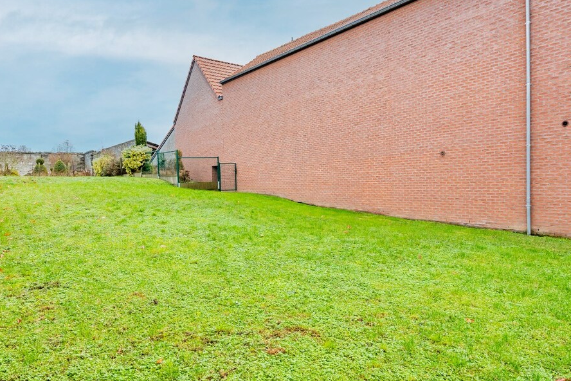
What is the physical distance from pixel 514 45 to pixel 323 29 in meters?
7.99

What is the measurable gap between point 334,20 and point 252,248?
12165mm

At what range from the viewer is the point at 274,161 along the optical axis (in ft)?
48.9

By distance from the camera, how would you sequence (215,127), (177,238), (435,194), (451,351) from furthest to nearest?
(215,127), (435,194), (177,238), (451,351)

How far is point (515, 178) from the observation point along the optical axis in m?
8.91

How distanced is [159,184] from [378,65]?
944 cm

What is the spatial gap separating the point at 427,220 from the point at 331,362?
26.4ft

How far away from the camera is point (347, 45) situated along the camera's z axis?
1234cm

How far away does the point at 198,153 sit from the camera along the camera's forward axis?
63.1ft

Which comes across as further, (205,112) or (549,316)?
(205,112)

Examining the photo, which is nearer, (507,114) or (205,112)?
(507,114)

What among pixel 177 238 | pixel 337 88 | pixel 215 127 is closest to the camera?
pixel 177 238

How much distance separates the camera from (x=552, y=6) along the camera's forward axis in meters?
8.35

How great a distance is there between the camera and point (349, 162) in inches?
480

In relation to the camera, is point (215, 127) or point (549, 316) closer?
point (549, 316)

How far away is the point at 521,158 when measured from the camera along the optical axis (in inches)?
347

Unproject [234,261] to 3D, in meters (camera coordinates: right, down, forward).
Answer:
(-0.82, 1.13, 5.86)

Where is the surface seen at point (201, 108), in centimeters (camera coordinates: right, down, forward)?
(-435, -421, 1905)

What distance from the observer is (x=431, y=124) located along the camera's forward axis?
1024cm

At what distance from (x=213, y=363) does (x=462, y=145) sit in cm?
873

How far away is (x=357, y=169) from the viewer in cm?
1197

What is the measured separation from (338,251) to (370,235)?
1.55 meters

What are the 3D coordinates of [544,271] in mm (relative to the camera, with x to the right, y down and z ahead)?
(3920, 1237, 5803)
